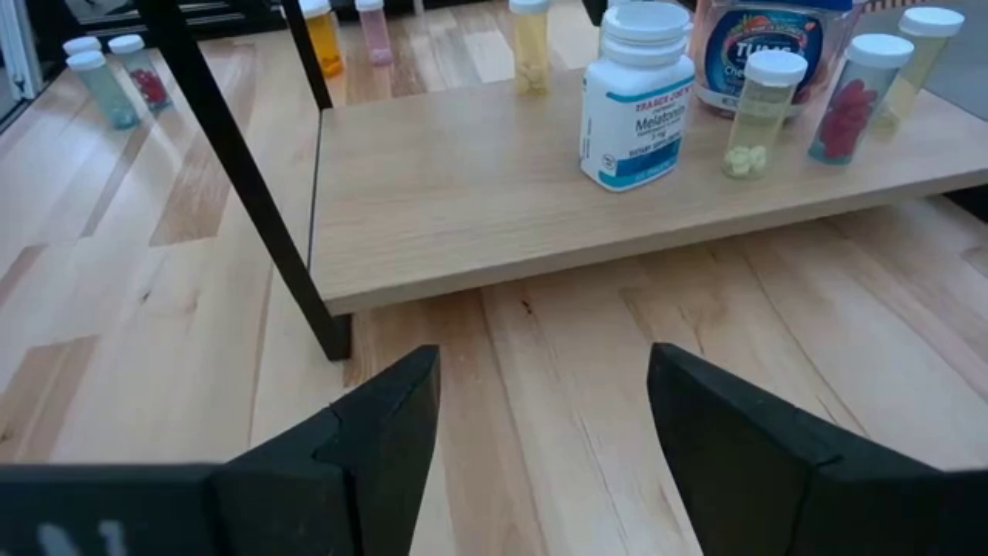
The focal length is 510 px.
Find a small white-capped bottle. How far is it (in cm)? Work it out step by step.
Position in the image: (639, 79)
Endpoints: (584, 93), (689, 99)
Size in the image = sqrt((689 - 584)^2 + (99 - 93)^2) = 105 px
True size: about 5.3 cm
Distance = focal length * true size / size in the image = 510 * 5.3 / 105 = 25.7 cm
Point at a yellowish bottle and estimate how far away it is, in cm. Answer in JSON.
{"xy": [530, 67], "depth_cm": 35.3}
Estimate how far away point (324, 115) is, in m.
0.36
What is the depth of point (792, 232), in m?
0.31
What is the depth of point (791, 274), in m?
0.29
